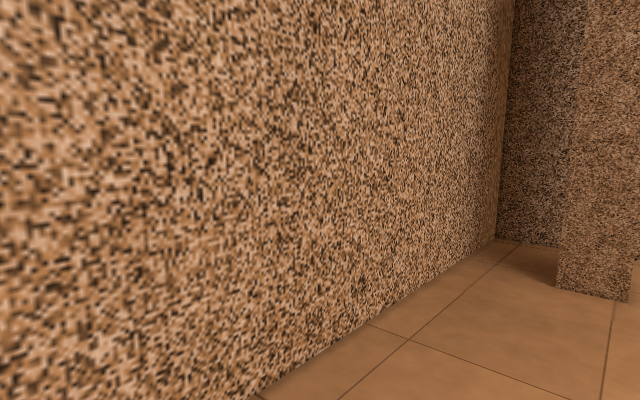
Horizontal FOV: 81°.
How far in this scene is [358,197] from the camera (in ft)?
4.771

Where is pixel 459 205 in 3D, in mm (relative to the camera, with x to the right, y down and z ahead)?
(861, 34, 2329)

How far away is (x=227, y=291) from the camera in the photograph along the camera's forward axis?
1015 mm

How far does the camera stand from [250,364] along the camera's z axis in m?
1.110

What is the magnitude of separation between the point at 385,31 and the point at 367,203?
67.6 cm

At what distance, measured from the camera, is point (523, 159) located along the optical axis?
284.4 cm

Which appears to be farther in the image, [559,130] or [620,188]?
[559,130]

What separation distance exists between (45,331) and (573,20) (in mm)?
3244

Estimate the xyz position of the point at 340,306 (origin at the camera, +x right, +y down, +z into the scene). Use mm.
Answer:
(78, 406, 1440)

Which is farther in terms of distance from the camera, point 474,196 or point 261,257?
point 474,196

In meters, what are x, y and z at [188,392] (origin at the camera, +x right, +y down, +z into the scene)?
(-0.332, 0.487, 0.954)

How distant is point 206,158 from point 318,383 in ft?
2.577

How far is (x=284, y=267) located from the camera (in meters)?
1.177

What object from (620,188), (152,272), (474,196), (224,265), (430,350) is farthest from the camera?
(474,196)

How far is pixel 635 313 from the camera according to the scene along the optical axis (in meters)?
1.717

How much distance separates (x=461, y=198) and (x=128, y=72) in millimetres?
2040

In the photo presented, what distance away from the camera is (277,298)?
3.831ft

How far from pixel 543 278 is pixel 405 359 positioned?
50.04 inches

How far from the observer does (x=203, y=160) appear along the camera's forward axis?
0.915 meters

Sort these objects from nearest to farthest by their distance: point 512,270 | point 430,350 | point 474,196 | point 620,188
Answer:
point 430,350 < point 620,188 < point 512,270 < point 474,196

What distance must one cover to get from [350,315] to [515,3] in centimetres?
262.9

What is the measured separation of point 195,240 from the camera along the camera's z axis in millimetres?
922
